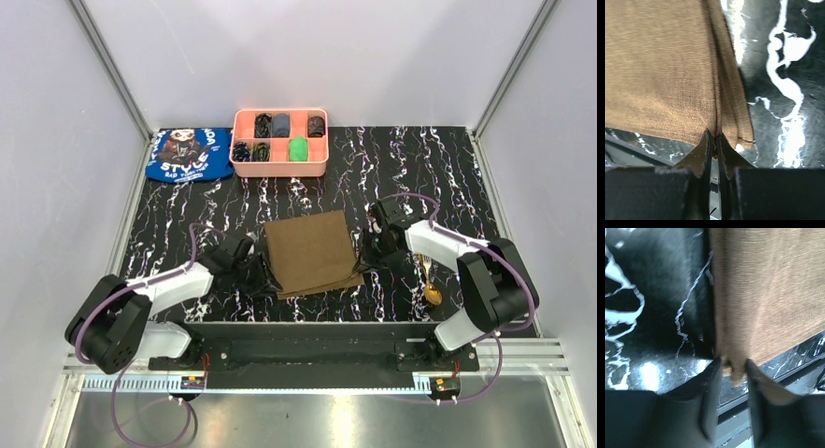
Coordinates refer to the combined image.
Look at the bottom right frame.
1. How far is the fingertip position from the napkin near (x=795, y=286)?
about 80 mm
